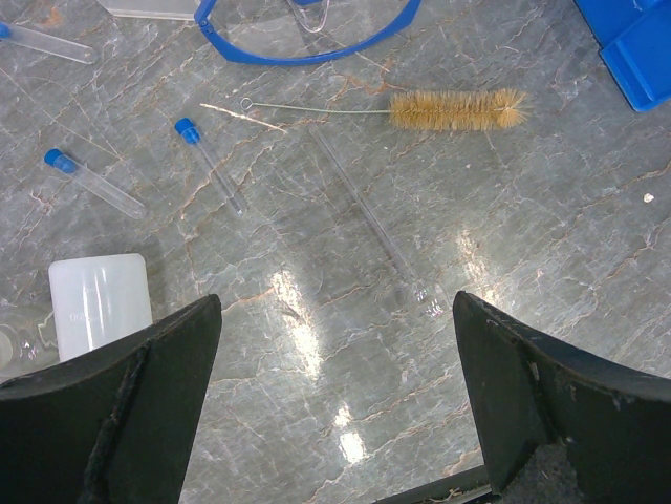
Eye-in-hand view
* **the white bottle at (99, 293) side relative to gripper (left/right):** left
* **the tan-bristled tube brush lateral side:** right
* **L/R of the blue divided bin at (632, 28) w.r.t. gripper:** right
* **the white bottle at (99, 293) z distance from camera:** 0.274 meters
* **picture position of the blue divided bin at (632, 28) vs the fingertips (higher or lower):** higher
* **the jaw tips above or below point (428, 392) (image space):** above
